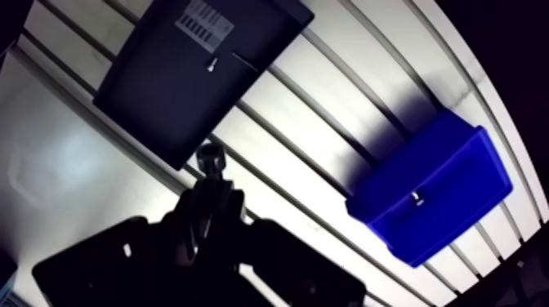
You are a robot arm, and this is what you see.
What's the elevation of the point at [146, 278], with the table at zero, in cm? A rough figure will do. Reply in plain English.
Measured up from the table, the point at [146, 278] is at 25cm.
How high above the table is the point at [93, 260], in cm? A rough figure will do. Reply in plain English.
The point at [93, 260] is 23cm above the table.
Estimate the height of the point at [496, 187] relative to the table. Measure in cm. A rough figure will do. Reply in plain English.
The point at [496, 187] is 6cm above the table.
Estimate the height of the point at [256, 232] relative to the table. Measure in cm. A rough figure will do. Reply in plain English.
Measured up from the table, the point at [256, 232] is at 21cm.
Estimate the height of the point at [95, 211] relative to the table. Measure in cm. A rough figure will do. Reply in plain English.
Relative to the table, the height of the point at [95, 211] is 0cm.
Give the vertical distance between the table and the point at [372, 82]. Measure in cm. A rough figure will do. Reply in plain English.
The point at [372, 82] is 0cm above the table.
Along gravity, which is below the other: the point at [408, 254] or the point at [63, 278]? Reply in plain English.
Of the point at [408, 254] and the point at [63, 278], the point at [408, 254] is lower.
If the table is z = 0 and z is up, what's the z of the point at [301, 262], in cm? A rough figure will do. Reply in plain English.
The point at [301, 262] is 23cm above the table.
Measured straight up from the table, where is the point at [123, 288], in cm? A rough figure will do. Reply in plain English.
The point at [123, 288] is 25cm above the table.
